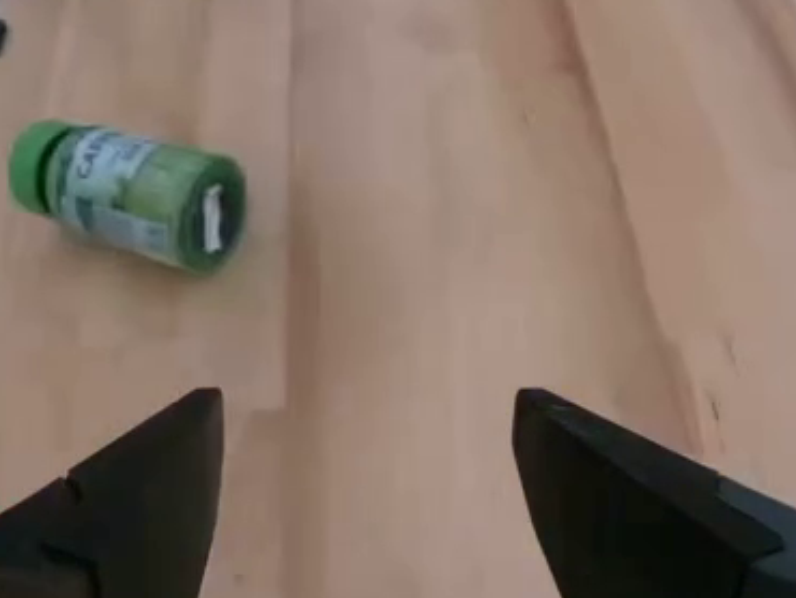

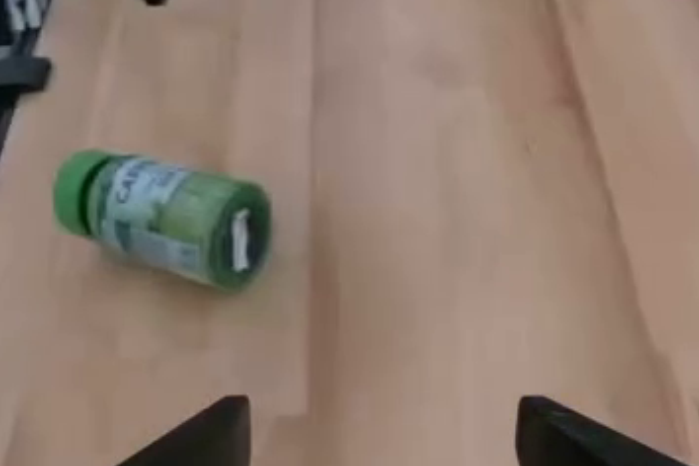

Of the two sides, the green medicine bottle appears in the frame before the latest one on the left.
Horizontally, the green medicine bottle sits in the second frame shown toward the left.
